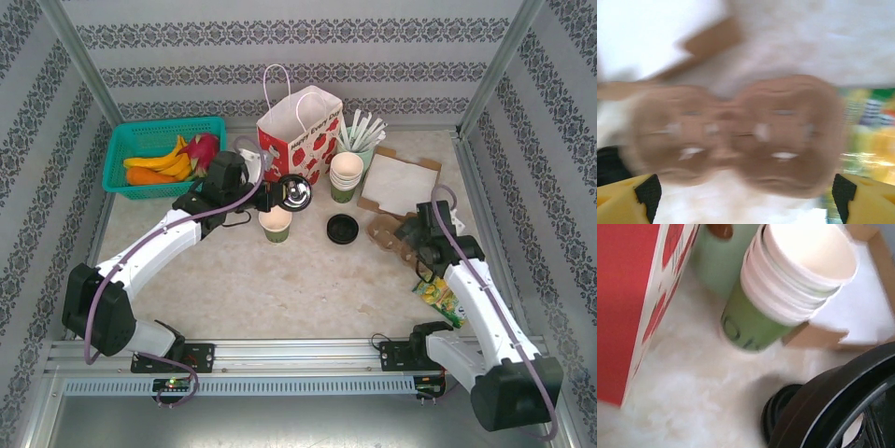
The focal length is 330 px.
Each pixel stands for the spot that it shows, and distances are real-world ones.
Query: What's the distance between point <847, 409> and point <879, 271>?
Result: 52.4 centimetres
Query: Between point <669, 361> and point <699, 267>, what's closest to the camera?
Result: point <669, 361>
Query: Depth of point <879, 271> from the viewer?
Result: 53.6 centimetres
